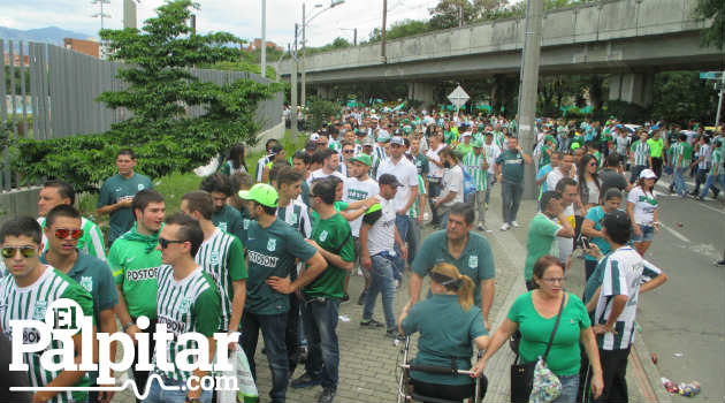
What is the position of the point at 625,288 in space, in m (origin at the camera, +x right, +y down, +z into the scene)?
(2.09, 0.69, 4.62)

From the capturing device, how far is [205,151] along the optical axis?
10672 millimetres

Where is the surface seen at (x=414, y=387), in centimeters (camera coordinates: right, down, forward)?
(36, 127, 397)

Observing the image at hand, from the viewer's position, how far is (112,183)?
657cm

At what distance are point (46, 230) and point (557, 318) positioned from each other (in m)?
3.47

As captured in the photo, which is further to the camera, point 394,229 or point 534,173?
point 534,173

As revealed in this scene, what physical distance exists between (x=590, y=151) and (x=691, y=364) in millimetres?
5516

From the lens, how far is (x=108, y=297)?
11.9ft

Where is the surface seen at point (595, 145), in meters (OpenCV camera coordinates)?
(4.55, -1.09, 11.33)

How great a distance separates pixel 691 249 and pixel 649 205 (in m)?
4.26

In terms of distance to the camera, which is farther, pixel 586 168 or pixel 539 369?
pixel 586 168

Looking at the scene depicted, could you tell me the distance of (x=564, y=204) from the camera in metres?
6.47

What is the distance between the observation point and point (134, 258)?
4.14 m

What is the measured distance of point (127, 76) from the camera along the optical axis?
11125 millimetres

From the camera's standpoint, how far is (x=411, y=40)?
46031mm

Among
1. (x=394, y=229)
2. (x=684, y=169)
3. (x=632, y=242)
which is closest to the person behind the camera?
(x=394, y=229)

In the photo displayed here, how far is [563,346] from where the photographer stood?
13.0 ft

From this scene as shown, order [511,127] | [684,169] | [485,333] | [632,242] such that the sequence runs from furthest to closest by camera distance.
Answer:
[511,127] → [684,169] → [632,242] → [485,333]

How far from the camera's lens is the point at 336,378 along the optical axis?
4988mm

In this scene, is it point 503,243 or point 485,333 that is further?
point 503,243

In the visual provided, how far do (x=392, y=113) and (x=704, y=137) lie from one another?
20.7 m

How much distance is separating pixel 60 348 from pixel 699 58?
28.0m

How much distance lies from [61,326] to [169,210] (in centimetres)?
916
